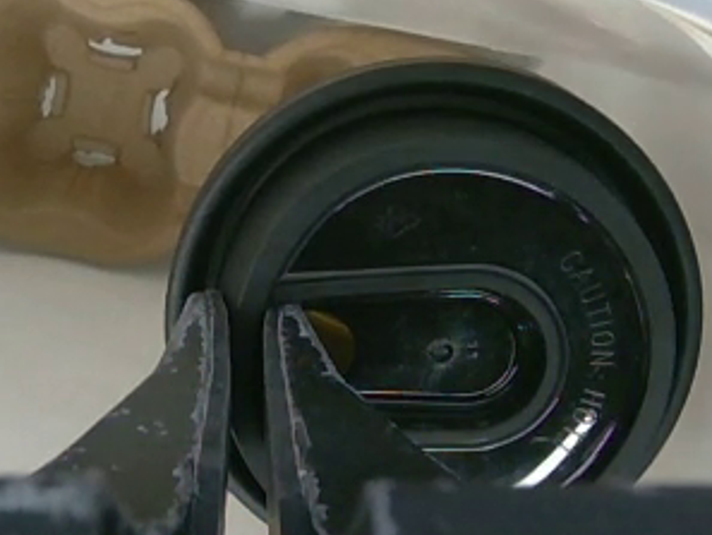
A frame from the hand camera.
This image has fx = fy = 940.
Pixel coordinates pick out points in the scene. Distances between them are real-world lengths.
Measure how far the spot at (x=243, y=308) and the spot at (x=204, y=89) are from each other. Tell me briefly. approx 21.2 centimeters
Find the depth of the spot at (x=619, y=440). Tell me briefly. Depth: 16.0 centimeters.
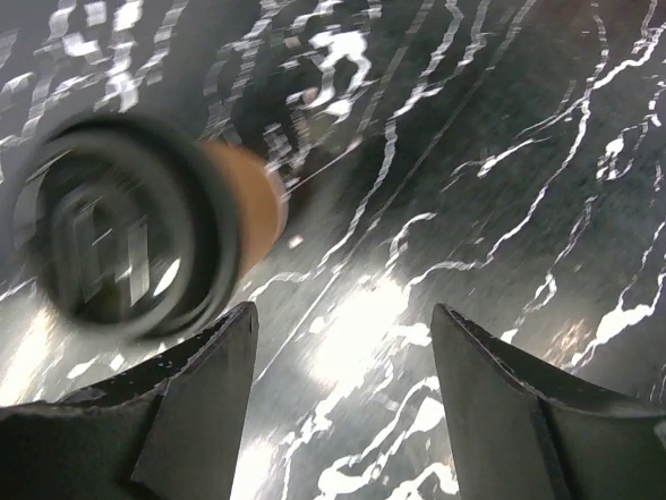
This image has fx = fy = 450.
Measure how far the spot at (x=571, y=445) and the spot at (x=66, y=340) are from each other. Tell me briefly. approx 32.3 centimeters
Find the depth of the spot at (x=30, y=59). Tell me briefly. Depth: 26.5 centimeters.
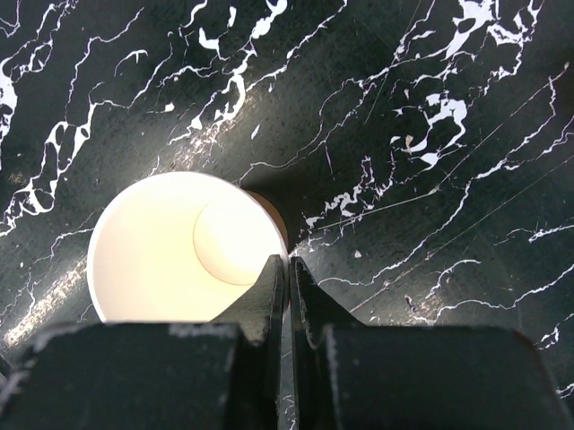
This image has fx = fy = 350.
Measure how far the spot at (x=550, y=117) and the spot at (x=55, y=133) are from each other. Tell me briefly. approx 31.6 centimeters
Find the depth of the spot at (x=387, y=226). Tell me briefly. Depth: 22.2 centimeters.
